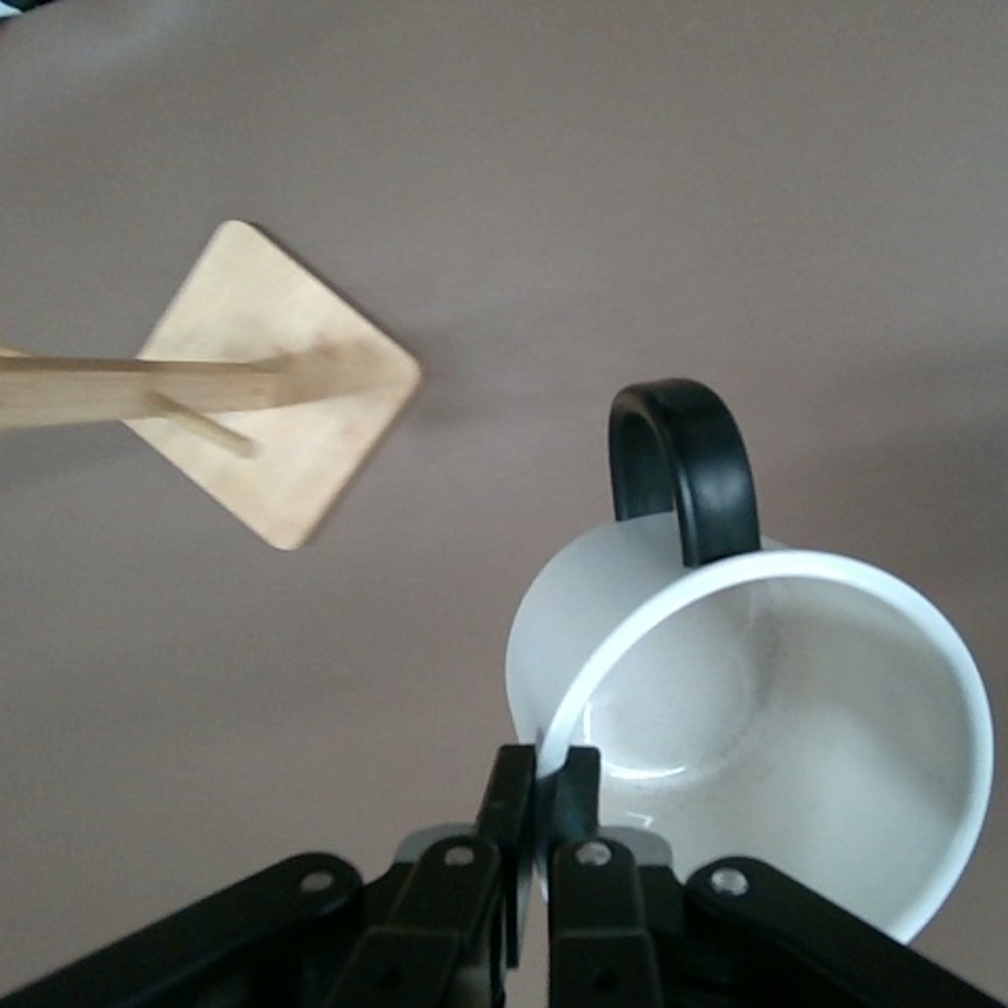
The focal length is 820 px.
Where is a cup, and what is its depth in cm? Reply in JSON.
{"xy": [780, 704], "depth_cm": 21.7}
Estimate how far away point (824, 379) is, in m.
0.494
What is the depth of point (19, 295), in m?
0.553
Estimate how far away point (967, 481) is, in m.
0.493
